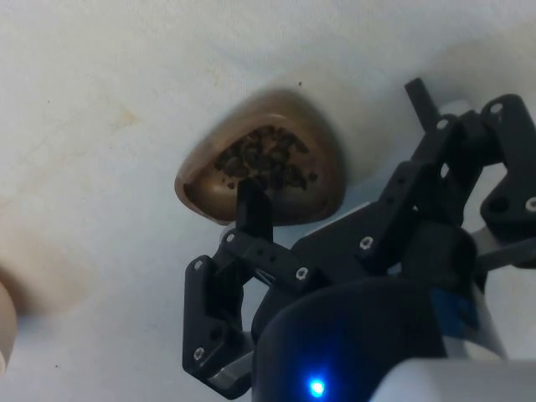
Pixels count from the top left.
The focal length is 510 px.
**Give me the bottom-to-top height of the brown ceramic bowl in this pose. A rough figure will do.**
0.02 m

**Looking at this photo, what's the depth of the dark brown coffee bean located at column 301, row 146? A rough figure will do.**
0.26 m

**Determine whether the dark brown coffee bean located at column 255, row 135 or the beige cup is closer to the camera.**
the dark brown coffee bean

